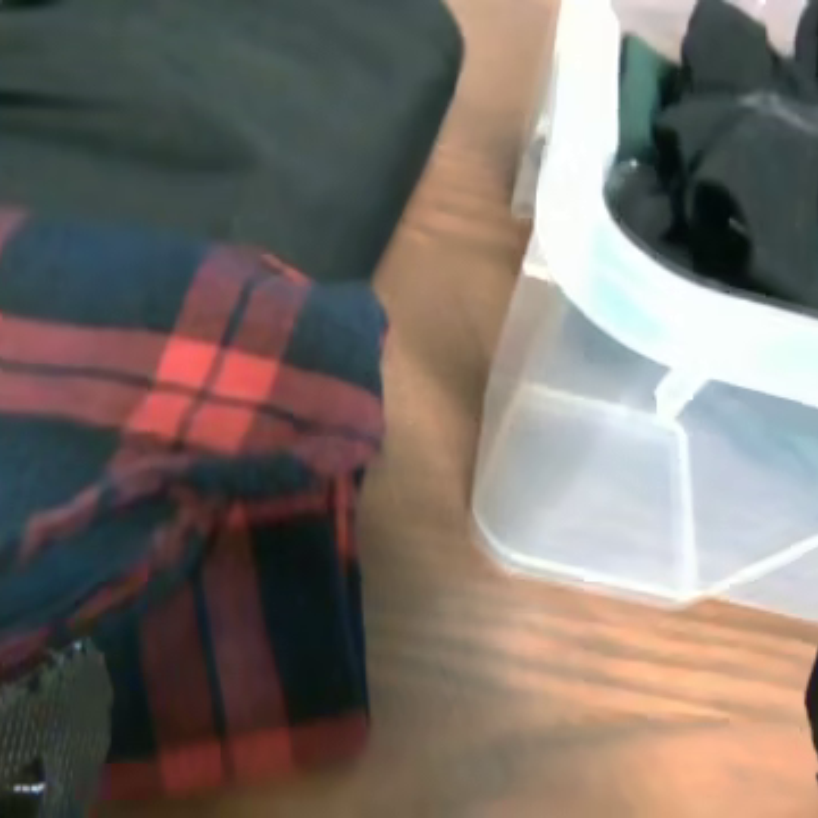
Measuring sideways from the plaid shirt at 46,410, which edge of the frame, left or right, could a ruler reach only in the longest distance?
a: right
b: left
a

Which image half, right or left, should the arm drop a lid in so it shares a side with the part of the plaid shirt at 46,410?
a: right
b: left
b

